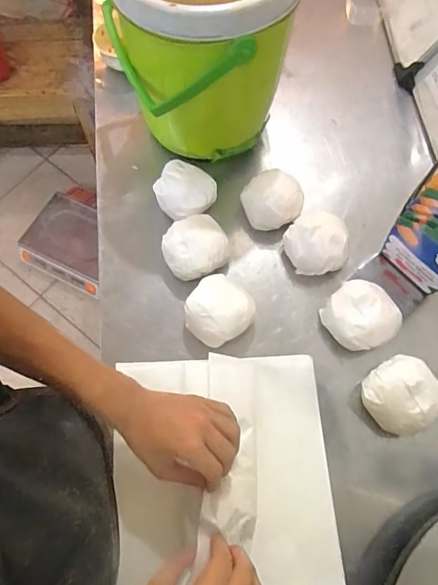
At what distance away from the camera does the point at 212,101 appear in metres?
0.582

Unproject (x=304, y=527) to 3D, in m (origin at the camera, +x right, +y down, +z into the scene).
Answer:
(0.094, 0.263, 0.506)

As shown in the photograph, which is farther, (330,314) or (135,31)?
(330,314)

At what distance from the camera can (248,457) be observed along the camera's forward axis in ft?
1.616

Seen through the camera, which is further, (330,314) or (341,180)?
(341,180)

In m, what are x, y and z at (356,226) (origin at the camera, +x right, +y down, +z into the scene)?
(0.202, -0.100, 0.669)

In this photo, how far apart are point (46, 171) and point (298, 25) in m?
1.129

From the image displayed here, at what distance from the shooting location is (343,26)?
855 mm

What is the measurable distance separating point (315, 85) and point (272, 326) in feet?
1.605

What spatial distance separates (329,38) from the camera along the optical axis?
2.797 feet

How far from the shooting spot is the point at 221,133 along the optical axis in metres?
0.632

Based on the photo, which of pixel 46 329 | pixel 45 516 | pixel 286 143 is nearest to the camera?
pixel 45 516

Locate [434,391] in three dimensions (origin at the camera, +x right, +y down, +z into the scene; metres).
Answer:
(0.244, 0.112, 0.521)

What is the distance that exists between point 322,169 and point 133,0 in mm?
412

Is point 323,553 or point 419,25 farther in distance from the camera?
point 419,25

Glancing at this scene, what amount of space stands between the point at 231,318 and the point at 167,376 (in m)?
0.112

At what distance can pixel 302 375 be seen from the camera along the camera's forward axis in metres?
0.557

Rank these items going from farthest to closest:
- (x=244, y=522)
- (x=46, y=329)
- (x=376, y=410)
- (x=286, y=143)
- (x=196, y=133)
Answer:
(x=286, y=143) > (x=196, y=133) > (x=376, y=410) > (x=244, y=522) > (x=46, y=329)

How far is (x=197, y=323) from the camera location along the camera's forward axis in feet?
1.773

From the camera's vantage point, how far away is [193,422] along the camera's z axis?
440 mm

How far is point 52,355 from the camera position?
42.7cm

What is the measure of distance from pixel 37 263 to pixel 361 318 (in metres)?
1.199

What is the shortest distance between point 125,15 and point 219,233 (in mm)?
264
